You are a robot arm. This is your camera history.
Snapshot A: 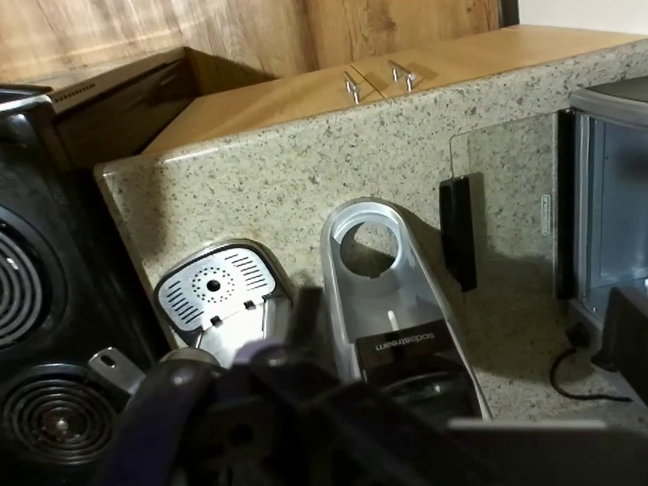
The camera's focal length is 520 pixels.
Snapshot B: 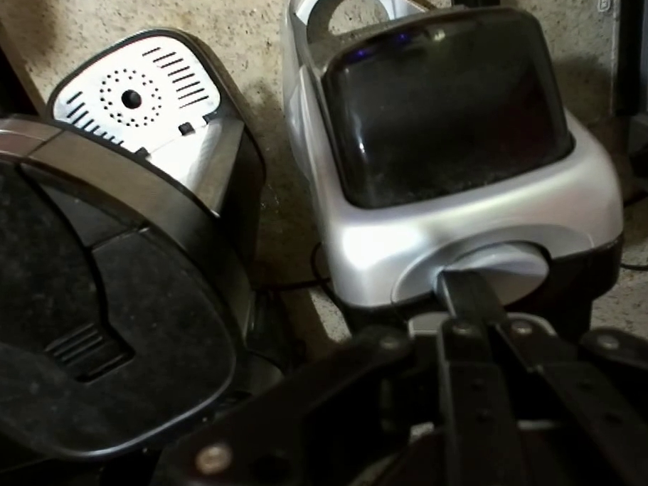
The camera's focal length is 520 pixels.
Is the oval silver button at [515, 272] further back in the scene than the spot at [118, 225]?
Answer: no
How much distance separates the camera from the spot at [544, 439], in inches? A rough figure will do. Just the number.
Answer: 4
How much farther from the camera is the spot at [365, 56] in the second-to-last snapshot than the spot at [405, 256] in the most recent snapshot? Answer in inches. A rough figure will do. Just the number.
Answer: 51
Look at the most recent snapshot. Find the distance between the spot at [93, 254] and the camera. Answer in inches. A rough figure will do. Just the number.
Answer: 11
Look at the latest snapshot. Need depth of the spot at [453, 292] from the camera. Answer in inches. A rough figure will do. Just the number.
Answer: 6
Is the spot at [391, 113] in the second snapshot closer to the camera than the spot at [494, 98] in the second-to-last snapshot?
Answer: yes
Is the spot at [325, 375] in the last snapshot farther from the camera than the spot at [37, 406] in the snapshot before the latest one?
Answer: no
